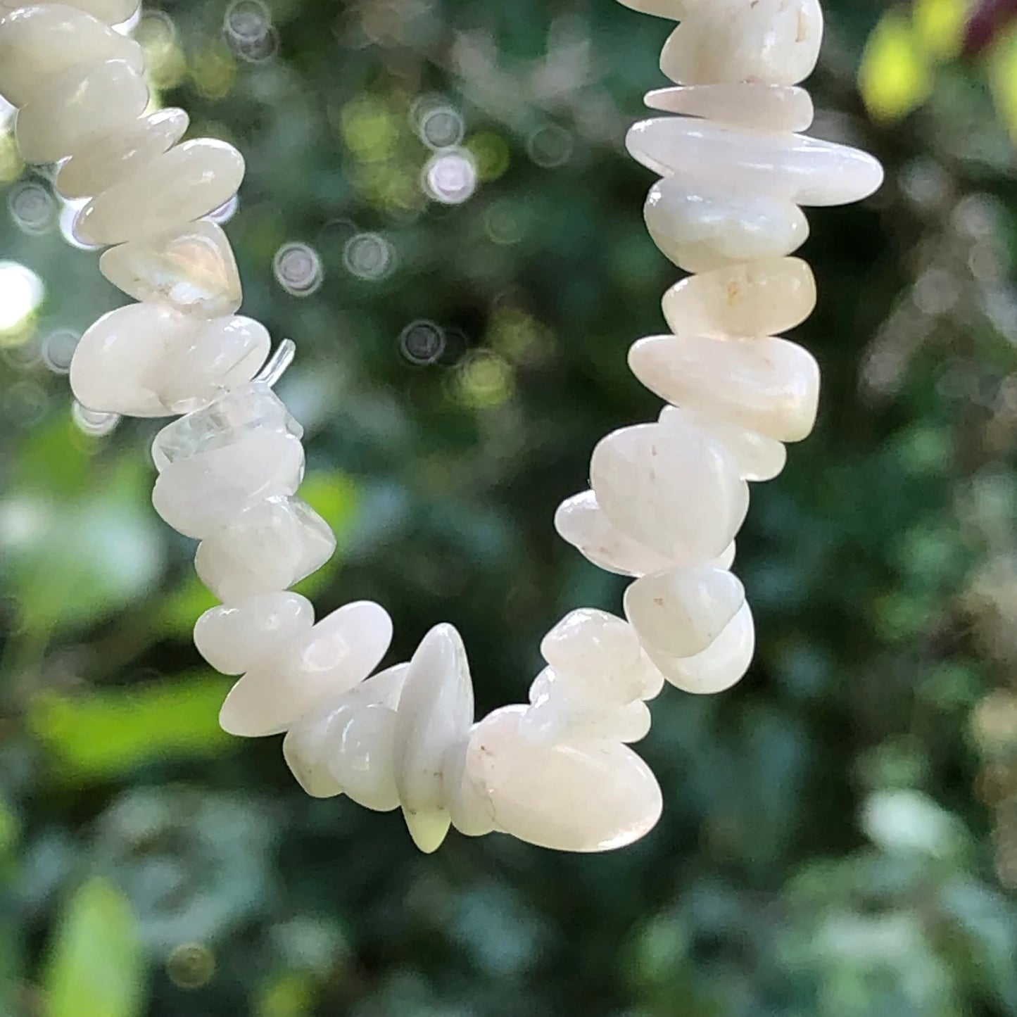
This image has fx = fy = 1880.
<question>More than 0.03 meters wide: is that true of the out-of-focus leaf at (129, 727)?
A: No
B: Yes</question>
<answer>A</answer>
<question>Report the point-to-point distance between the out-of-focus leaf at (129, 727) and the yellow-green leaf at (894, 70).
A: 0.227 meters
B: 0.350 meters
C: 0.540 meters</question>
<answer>A</answer>
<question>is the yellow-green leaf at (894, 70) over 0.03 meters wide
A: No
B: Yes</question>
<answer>A</answer>
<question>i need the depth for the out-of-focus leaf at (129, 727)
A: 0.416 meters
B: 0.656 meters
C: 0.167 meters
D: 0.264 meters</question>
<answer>A</answer>
